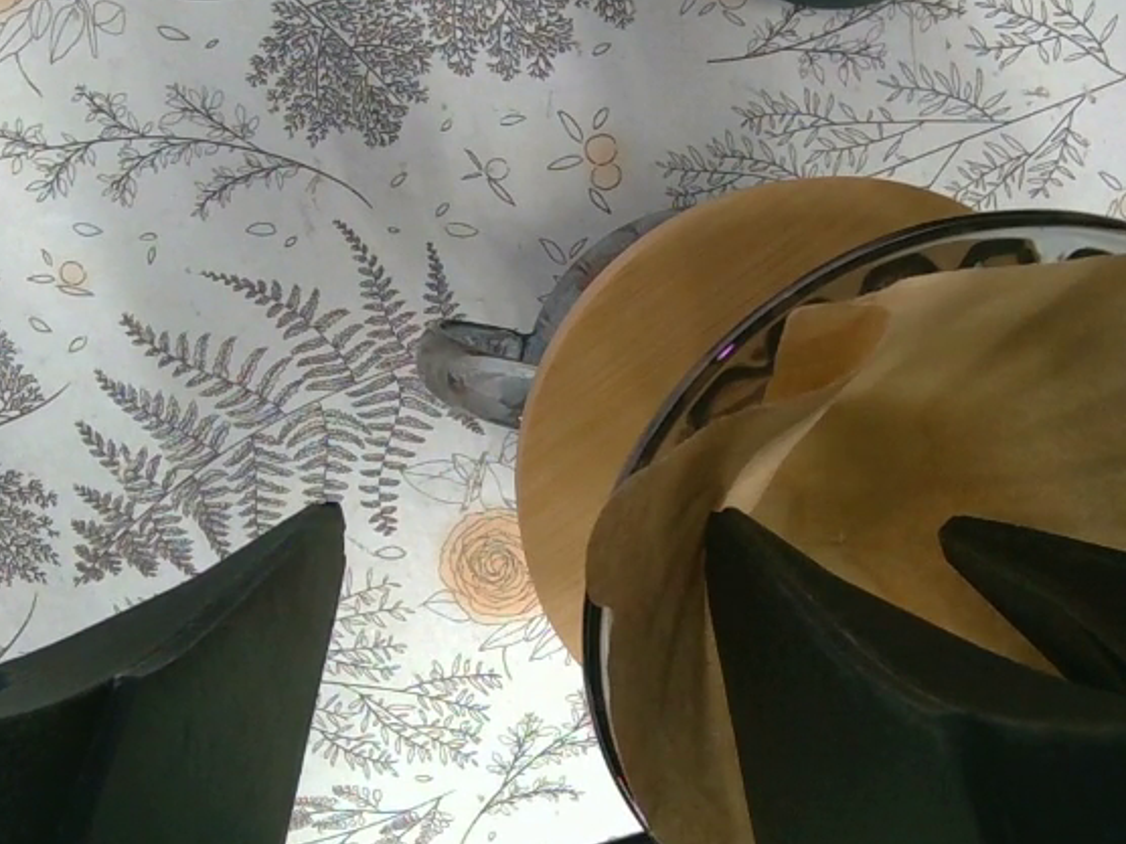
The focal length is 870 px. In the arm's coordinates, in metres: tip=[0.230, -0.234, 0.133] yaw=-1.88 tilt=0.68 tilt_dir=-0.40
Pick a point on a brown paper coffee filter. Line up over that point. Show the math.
Brown paper coffee filter: at (1096, 403)
Spot straight below the gripper: (520, 486)
Error right in the image ≈ 0.085 m
Error up in the image ≈ 0.023 m
Image right, in the arm's axes = (cos(yaw), sin(yaw)) = (cos(-1.88), sin(-1.88)) = (-0.304, -0.953)
Image up, in the arm's axes = (-sin(yaw), cos(yaw)) = (0.953, -0.304)
Move = error right × image right + error up × image up = 0.085 × (-0.304, -0.953) + 0.023 × (0.953, -0.304) = (-0.004, -0.088) m
Target = tip + move = (0.230, -0.234) + (-0.004, -0.088) = (0.226, -0.322) m
Length of the move = √((-0.004)² + (-0.088)²) = 0.088 m
Lined up to begin with (within 0.02 m)? 0.088 ≥ 0.02, so no
